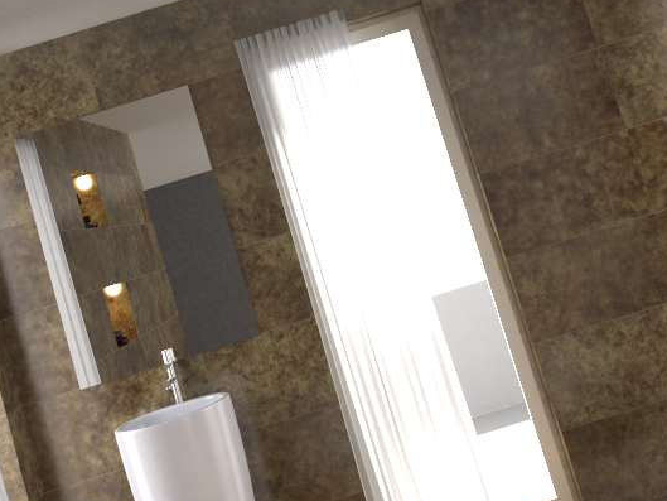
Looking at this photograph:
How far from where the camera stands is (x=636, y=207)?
4502mm

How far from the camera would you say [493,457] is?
6.05 metres

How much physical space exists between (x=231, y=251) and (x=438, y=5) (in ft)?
4.39

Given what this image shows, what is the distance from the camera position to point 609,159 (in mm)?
4495

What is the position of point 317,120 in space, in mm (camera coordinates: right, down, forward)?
(-68, -541, 4510)

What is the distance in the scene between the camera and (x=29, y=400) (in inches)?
181

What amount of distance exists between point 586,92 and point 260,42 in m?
1.37

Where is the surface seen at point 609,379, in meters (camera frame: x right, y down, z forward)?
(1.11, 0.50, 4.53)

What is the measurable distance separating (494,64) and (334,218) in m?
0.92

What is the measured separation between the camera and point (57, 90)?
454cm

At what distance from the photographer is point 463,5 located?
14.7 ft

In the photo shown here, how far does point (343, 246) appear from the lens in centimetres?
453

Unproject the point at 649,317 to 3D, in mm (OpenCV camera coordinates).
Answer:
(1278, 259, 4518)

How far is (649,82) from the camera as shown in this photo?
448 centimetres

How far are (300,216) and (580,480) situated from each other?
1.53 metres

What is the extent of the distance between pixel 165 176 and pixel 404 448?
4.79 ft

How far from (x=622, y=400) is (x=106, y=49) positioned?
8.39 ft

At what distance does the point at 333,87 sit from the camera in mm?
4508
